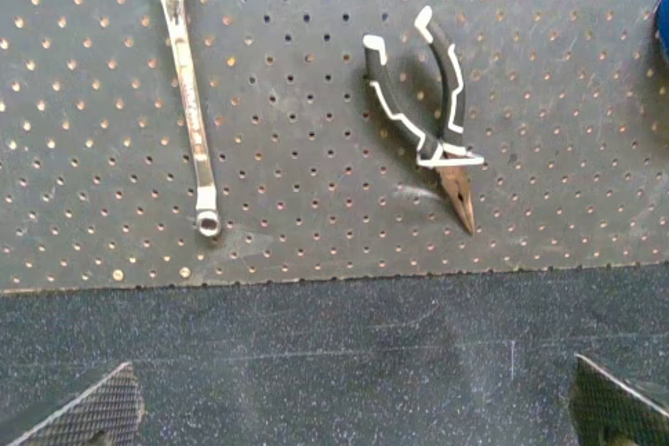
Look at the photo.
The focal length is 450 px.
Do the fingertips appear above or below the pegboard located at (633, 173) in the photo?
Below.

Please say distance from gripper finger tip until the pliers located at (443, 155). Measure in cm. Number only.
24.0

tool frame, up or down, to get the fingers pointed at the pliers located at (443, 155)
down

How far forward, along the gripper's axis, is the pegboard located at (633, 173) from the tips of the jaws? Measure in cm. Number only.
26.9

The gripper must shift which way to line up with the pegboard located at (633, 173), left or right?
right

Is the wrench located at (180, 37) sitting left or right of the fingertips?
left

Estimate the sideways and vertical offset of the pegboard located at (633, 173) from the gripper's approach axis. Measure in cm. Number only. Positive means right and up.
20.9, -4.7

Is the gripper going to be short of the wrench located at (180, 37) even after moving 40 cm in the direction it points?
No.

